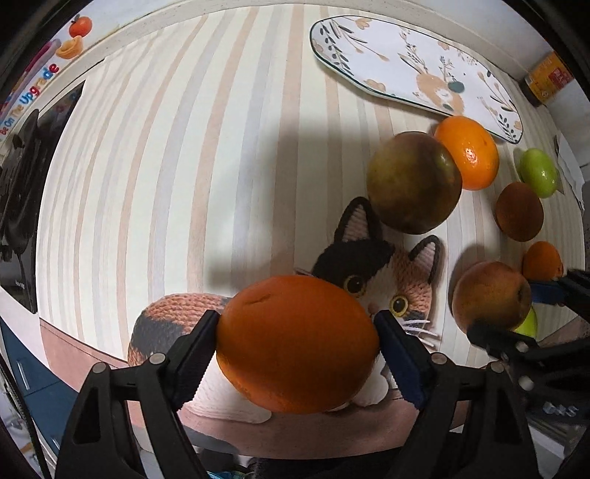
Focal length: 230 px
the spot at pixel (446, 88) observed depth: 15.6 cm
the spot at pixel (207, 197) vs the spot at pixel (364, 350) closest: the spot at pixel (364, 350)
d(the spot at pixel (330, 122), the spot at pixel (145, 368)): 19.3 cm
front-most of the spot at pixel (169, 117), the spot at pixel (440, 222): the spot at pixel (440, 222)
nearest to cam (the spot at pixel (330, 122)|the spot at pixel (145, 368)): the spot at pixel (145, 368)
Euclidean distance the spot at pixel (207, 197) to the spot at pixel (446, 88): 26.7 cm
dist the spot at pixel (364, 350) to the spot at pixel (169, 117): 23.6 cm
